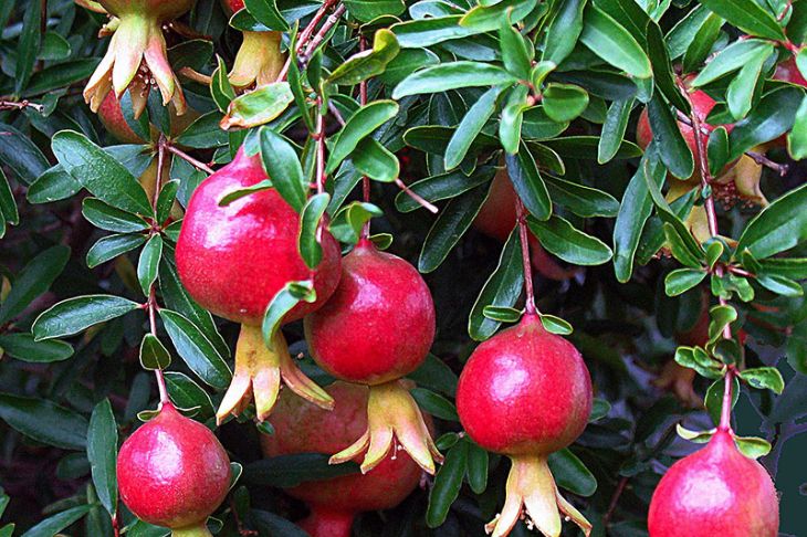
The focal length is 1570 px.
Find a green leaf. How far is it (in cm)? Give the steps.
Pixel: (452, 79)
Edge pixels: (395, 87), (514, 76)
Size in pixels = √((514 − 395)² + (87 − 76)²) = 120 px
Actual size ≈ 4.5 cm
Distance = focal length × actual size ÷ size in pixels = 1570 × 4.5 ÷ 120 = 58.9 cm
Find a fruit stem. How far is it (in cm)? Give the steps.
Pixel: (718, 267)
Edge pixels: (681, 82), (731, 430)
Size in pixels = √((731 − 681)² + (430 − 82)²) = 352 px
Actual size ≈ 13.5 cm
Distance = focal length × actual size ÷ size in pixels = 1570 × 13.5 ÷ 352 = 60.2 cm
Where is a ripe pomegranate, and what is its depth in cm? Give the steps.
Pixel: (251, 276)
Edge pixels: (229, 164), (269, 413)
Size in pixels = √((269 − 229)² + (413 − 164)²) = 252 px
Actual size ≈ 9.4 cm
Distance = focal length × actual size ÷ size in pixels = 1570 × 9.4 ÷ 252 = 58.6 cm
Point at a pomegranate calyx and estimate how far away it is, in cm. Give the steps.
Pixel: (265, 376)
Edge pixels: (236, 370), (333, 399)
Size in pixels = √((333 − 236)² + (399 − 370)²) = 101 px
Actual size ≈ 4.0 cm
Distance = focal length × actual size ÷ size in pixels = 1570 × 4.0 ÷ 101 = 62.2 cm
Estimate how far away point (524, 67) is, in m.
0.58
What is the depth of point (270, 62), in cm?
70.2
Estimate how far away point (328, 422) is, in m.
0.84
